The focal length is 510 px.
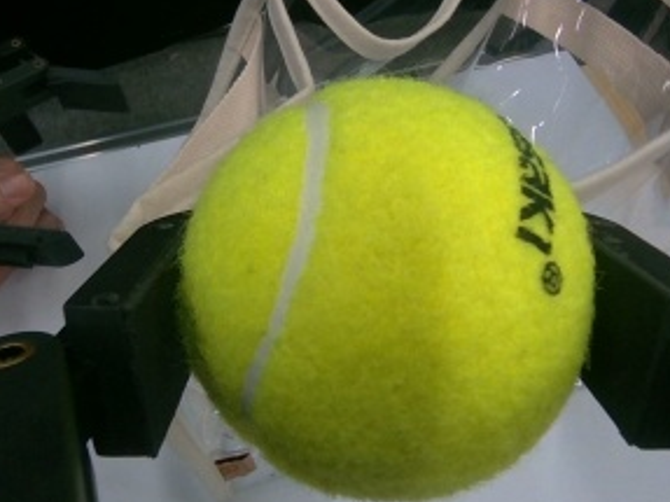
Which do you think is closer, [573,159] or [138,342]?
[138,342]

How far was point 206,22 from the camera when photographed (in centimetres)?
121.8

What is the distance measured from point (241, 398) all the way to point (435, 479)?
2.9 cm

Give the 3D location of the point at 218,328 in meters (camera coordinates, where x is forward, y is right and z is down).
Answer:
(0.073, -0.017, 0.011)

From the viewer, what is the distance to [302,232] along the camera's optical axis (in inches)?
2.61

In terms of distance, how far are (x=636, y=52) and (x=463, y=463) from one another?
0.275 m

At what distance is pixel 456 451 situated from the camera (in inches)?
2.64

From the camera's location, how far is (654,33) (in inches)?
9.81

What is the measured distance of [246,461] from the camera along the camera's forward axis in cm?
25.8

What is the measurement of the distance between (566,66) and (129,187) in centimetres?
37.9

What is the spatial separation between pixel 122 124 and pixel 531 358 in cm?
129.4

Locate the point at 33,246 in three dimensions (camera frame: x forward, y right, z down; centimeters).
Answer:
(22.6, -13.5, -0.2)

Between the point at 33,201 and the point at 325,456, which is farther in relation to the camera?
the point at 33,201

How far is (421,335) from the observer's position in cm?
6.4

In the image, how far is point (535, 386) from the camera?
68mm

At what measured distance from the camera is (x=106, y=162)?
396mm

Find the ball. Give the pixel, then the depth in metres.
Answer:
[386,283], 0.064 metres
